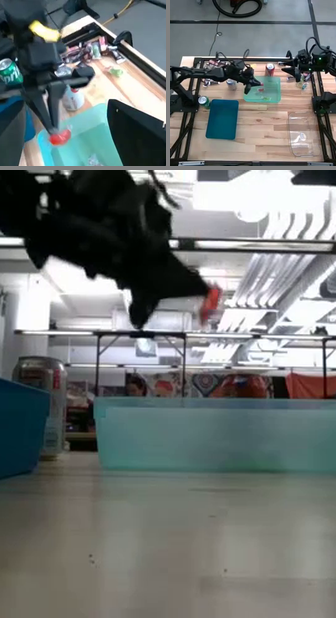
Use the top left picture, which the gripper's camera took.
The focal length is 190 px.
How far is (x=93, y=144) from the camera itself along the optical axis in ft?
1.587

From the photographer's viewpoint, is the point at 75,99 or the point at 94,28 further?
the point at 94,28

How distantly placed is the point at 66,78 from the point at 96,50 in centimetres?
39.0

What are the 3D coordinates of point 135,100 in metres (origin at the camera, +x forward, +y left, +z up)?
(0.549, -0.137, -0.046)

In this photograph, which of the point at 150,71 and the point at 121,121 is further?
the point at 150,71

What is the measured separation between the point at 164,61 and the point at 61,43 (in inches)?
66.54

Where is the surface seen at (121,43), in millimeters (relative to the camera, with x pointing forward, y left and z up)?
(700, -130, 136)

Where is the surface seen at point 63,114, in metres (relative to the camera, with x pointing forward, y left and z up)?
(0.563, 0.058, -0.089)

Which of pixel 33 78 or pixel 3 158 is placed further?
pixel 33 78

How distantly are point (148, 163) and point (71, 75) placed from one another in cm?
27.5

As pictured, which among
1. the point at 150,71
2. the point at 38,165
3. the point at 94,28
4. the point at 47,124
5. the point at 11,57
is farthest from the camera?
the point at 94,28

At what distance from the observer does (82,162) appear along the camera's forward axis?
0.460m

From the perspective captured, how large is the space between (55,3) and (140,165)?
3.363 meters

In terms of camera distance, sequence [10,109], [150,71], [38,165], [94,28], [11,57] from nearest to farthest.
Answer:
[10,109]
[38,165]
[150,71]
[11,57]
[94,28]

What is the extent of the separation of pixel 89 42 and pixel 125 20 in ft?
5.880

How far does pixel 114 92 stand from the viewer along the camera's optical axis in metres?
0.579

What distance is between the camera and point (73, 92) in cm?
51.0

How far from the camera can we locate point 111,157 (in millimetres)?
457

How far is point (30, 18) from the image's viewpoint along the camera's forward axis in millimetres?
274

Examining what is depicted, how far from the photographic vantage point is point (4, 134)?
66mm

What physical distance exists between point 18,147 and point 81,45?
692mm

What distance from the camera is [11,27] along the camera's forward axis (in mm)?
287

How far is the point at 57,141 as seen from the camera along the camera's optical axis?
1.036 feet
